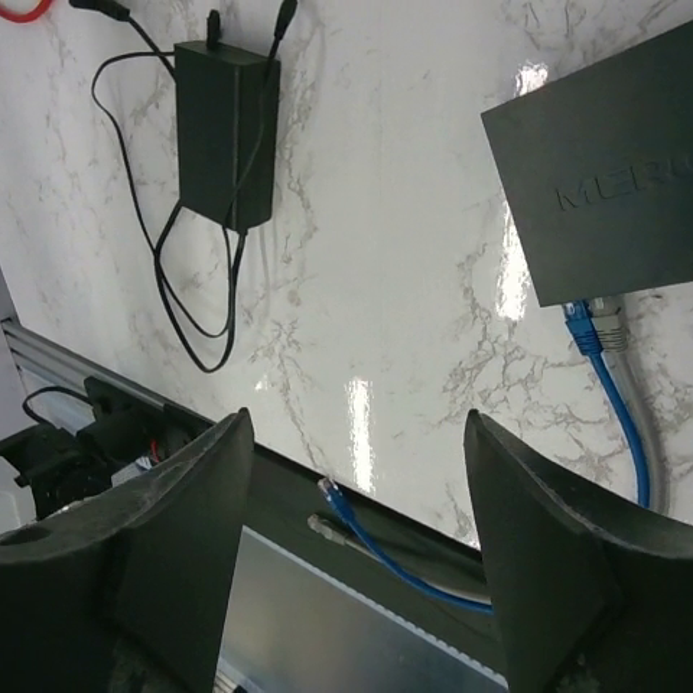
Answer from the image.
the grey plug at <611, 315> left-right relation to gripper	Right
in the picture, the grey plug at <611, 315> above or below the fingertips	Above
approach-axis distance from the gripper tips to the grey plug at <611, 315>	4.4 in
